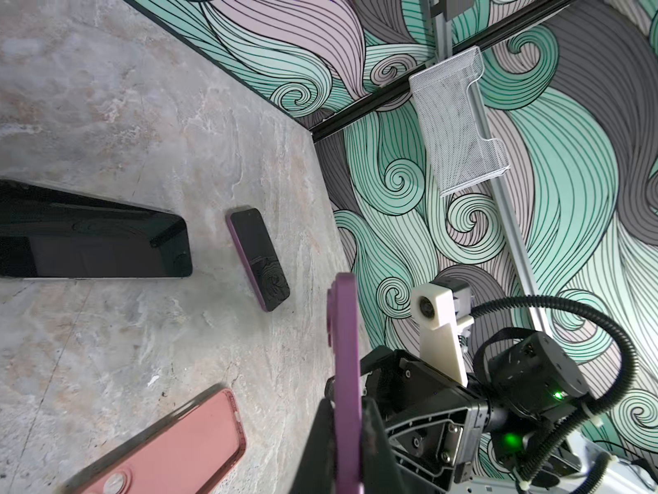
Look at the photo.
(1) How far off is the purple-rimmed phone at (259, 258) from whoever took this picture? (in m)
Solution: 0.431 m or so.
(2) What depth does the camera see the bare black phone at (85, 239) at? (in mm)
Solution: That's 249 mm.
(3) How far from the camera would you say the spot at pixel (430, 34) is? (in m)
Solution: Close to 0.611 m.
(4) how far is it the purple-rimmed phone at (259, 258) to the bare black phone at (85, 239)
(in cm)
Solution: Somewhere around 20.9 cm.
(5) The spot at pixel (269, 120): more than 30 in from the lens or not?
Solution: No.
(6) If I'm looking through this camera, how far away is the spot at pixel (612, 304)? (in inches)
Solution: Roughly 22.3 in.
